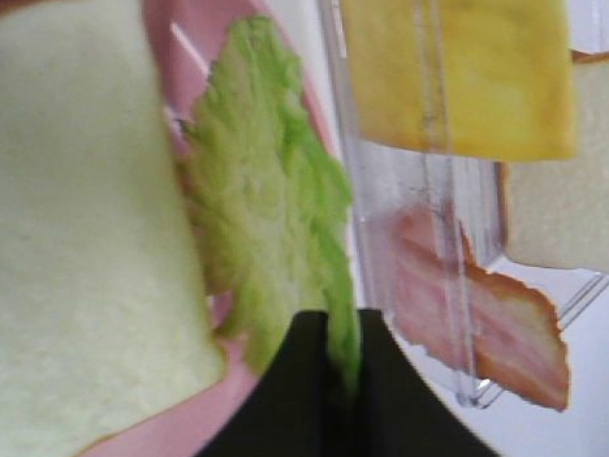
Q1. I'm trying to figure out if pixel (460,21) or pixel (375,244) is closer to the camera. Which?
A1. pixel (460,21)

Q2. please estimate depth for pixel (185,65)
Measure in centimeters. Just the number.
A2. 17

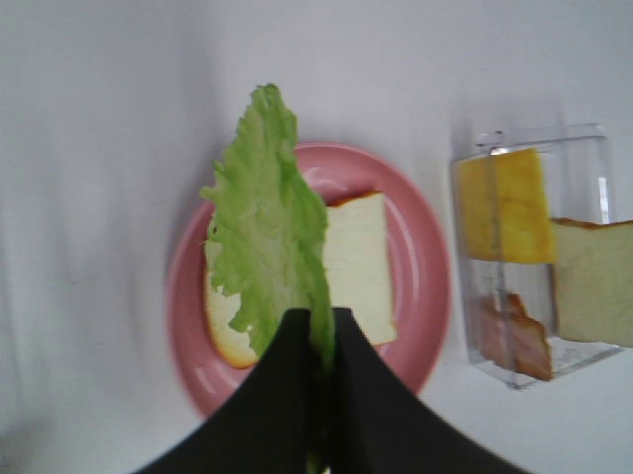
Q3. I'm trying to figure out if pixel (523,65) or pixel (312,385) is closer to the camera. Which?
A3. pixel (312,385)

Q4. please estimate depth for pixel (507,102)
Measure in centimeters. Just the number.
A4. 43

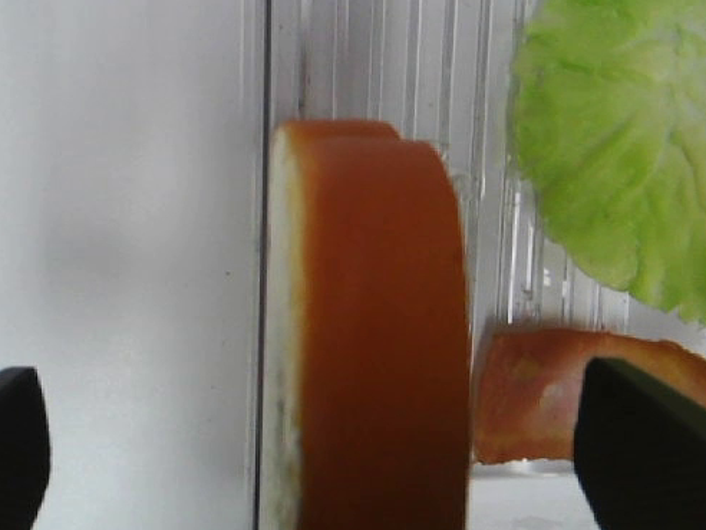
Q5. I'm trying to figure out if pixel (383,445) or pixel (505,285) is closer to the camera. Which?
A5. pixel (383,445)

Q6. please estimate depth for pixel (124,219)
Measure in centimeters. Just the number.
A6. 20

